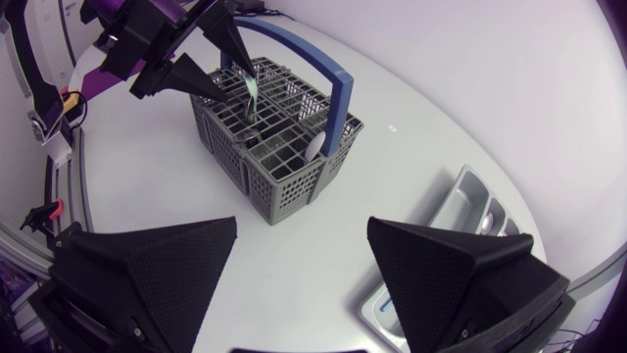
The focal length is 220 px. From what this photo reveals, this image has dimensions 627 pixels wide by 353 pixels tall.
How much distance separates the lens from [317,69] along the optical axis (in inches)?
7.17

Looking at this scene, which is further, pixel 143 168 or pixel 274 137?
pixel 143 168

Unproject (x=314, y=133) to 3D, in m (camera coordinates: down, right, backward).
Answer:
(-0.035, 0.012, -0.248)

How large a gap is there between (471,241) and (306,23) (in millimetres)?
1008

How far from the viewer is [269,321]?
22.4 cm

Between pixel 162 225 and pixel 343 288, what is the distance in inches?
10.67

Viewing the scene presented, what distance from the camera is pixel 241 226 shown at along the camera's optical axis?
29.4 centimetres

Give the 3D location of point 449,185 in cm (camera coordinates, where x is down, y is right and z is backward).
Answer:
(4.4, 31.0, -40.5)

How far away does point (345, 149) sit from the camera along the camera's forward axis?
28.3 cm

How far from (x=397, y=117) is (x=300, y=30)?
549mm

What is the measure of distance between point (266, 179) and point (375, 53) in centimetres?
68.4

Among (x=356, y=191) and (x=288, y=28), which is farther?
(x=288, y=28)

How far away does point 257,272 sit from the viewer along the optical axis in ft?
0.855

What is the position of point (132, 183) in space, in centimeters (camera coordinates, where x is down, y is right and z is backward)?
(3.1, -29.1, -29.5)

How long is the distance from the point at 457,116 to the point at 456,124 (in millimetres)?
33

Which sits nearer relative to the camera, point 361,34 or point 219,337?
point 219,337

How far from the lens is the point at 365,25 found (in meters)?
0.647

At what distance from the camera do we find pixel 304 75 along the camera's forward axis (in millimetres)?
553

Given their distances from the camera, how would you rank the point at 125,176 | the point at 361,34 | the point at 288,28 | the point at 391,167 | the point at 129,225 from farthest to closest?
the point at 288,28 > the point at 361,34 > the point at 391,167 > the point at 125,176 > the point at 129,225

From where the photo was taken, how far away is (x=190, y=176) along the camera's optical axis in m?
0.326

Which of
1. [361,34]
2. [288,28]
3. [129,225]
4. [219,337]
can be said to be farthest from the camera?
[288,28]

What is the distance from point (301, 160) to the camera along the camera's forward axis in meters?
0.231

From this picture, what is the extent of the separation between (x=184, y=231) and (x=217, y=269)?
3.1 centimetres
